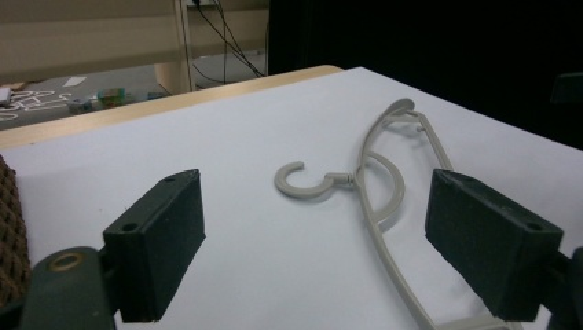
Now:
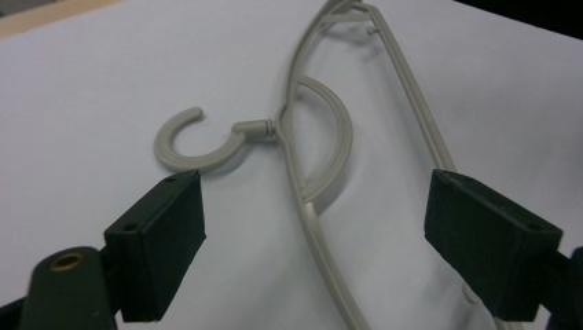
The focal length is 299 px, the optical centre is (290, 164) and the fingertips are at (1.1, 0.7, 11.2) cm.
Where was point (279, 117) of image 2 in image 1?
[356, 173]
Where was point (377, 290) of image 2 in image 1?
[419, 283]
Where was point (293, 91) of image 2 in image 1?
[364, 159]
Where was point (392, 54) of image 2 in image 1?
[434, 144]
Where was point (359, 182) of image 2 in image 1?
[409, 219]
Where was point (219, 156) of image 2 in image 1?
[316, 190]
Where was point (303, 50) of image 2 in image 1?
[371, 135]
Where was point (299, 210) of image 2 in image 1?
[369, 226]
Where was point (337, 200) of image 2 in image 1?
[394, 226]
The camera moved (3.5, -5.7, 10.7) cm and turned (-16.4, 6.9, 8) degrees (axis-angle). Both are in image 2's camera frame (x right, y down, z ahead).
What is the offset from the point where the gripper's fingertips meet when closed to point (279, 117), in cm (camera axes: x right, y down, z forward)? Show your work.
Same point in image 1: (356, 173)
Lens distortion: small
With the camera's turn undone = (356, 173) rotated by (16.4, -6.9, -8) degrees = (315, 79)
Shift in y = 79 − 117 = -38 px
Pixels from centre = 79 − 164 = -85 px
Depth = (focal length × move down − pixels from centre × move ahead) ÷ shift = (299 × (-5.7) − (-85) × 10.7) ÷ (-38) = (-1704.3 − (-909.5)) ÷ (-38) = -794.8 ÷ (-38) = 20.9 cm
Right of the camera = (x − centre x) × depth ÷ focal length = (279 − 290) × 20.9 ÷ 299 = -0.8 cm
Down from the camera = (y − centre y) × depth ÷ focal length = (117 − 164) × 20.9 ÷ 299 = -3.3 cm
Offset = (right, down, depth) − fingertips = (-0.8, -3.3, 20.9) − (1.1, 0.7, 11.2) = (-1.9, -4.0, 9.7) cm
Would the fingertips close on that exact spot? no
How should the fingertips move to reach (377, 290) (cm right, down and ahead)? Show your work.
Same point in image 1: (419, 283)
Lens distortion: small
With the camera's turn undone = (419, 283) rotated by (16.4, -6.9, -8) degrees = (380, 175)
Shift in y = 175 − 290 = -115 px
Pixels from centre = 175 − 164 = 11 px
Depth = (focal length × move down − pixels from centre × move ahead) ÷ shift = (299 × (-5.7) − 11 × 10.7) ÷ (-115) = (-1704.3 − 117.7) ÷ (-115) = -1822 ÷ (-115) = 15.8 cm
Right of the camera = (x − centre x) × depth ÷ focal length = (377 − 290) × 15.8 ÷ 299 = 4.6 cm
Down from the camera = (y − centre y) × depth ÷ focal length = (290 − 164) × 15.8 ÷ 299 = 6.7 cm
Offset = (right, down, depth) − fingertips = (4.6, 6.7, 15.8) − (1.1, 0.7, 11.2) = (3.5, 6.0, 4.6) cm
Would the fingertips close on that exact spot? no
